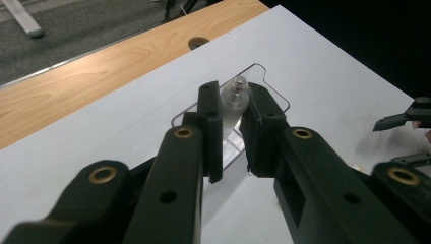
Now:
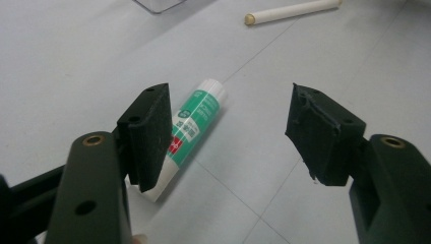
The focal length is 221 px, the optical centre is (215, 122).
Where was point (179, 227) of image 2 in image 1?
out of view
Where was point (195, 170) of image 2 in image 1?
out of view
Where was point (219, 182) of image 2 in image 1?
out of view
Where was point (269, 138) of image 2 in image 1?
out of view
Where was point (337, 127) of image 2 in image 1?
on the gripper
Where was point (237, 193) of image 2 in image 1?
out of view
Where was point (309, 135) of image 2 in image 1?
on the gripper
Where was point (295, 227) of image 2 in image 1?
out of view
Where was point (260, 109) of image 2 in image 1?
out of view
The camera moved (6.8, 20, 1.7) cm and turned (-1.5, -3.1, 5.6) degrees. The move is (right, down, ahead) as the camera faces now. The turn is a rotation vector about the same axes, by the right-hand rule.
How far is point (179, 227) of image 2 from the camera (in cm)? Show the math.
In image 1: out of view, so can't triangulate
Estimated depth ≈ 13.9 cm
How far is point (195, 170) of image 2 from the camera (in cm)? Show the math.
In image 1: out of view, so can't triangulate
Estimated depth ≈ 15.9 cm
